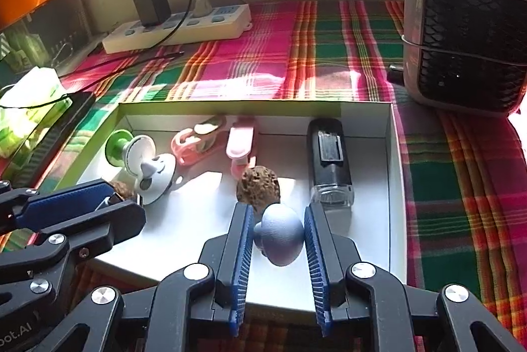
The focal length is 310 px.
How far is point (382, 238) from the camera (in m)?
0.170
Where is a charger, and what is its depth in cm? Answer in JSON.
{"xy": [153, 10], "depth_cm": 42.3}
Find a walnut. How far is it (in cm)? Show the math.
Pixel: (259, 188)
Opposite edges: (241, 178), (279, 199)
Apparent span = sqrt((279 - 241)**2 + (199 - 178)**2) = 43 px
Real span ~ 2.7 cm
Distance from the camera = focal length * real span / apparent span = 310 * 2.7 / 43 = 19.5 cm
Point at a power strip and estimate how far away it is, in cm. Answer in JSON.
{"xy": [226, 21], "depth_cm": 40.0}
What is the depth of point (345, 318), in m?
0.065
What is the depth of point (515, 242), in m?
0.145
